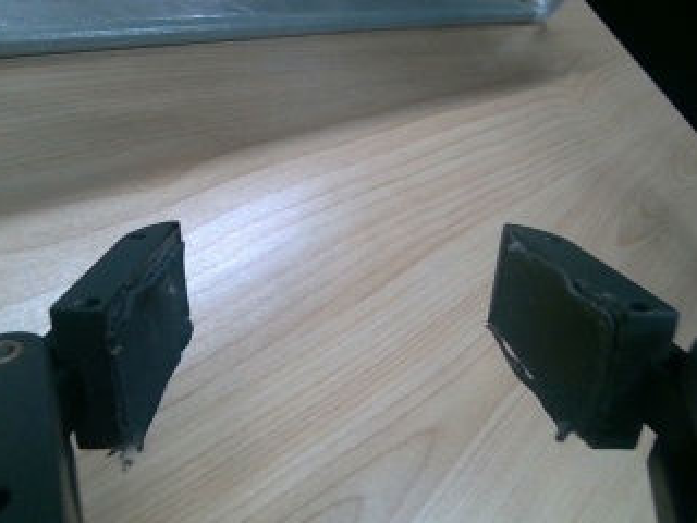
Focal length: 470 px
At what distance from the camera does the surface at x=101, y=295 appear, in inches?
2.7 inches

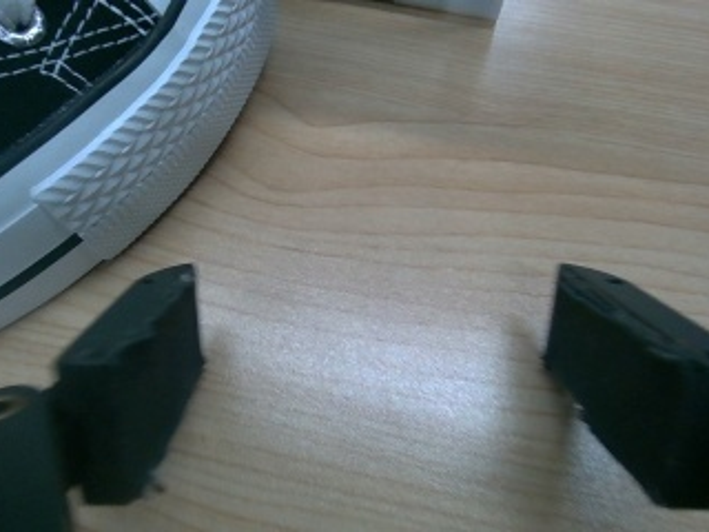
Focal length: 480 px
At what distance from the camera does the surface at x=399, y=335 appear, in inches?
4.3 inches

